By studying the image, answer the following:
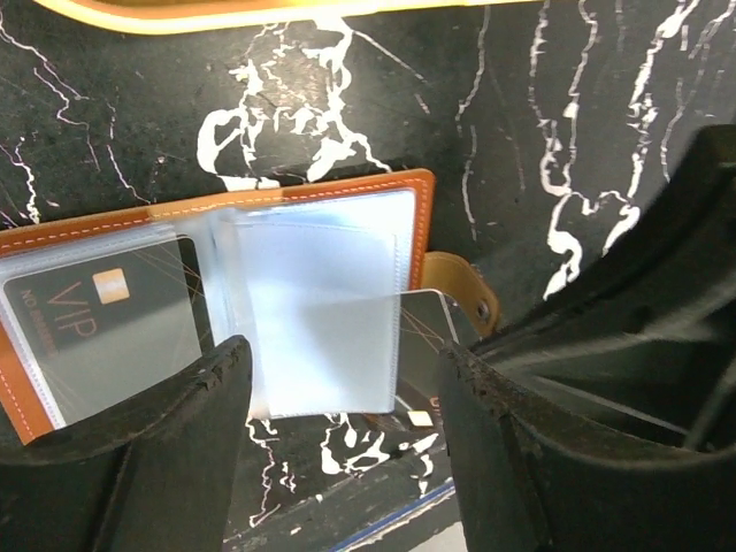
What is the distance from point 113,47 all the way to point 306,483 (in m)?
0.224

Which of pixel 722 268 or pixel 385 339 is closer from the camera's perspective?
pixel 722 268

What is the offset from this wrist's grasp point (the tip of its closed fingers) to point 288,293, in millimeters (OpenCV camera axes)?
(-22, -13, 33)

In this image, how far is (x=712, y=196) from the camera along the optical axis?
4.92 inches

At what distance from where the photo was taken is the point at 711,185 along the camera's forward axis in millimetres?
124

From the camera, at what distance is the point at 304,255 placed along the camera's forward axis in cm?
17.7

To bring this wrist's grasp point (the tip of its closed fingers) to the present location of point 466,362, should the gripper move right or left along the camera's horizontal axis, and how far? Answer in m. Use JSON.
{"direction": "right", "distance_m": 0.030}

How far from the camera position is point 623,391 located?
0.524 ft

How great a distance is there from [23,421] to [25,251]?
0.219 ft

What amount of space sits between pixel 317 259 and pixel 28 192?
91mm

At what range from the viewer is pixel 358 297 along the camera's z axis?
19.2cm

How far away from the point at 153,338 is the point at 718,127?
18.1cm

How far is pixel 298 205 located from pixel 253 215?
16mm

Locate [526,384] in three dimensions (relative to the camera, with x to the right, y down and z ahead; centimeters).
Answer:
(5.5, 3.8, 17.4)

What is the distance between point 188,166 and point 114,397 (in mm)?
90

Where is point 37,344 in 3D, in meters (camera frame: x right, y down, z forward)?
(-0.106, 0.022, 0.155)

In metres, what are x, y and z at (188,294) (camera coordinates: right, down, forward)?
(-0.063, 0.007, 0.172)

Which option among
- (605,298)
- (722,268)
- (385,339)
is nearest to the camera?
(722,268)

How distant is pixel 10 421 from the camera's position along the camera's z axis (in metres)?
0.169

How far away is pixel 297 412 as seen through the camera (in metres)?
0.216

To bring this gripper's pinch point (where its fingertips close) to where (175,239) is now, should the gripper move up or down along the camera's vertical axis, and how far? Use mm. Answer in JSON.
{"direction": "up", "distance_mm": 31}

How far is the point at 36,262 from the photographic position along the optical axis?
5.63 inches

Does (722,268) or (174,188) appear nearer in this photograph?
(722,268)

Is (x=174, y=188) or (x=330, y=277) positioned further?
(x=330, y=277)

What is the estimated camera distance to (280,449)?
0.794 feet

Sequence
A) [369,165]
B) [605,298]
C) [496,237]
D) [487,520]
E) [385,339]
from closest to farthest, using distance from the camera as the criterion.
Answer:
[487,520]
[605,298]
[369,165]
[385,339]
[496,237]

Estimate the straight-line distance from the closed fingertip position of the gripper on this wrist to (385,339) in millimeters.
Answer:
58
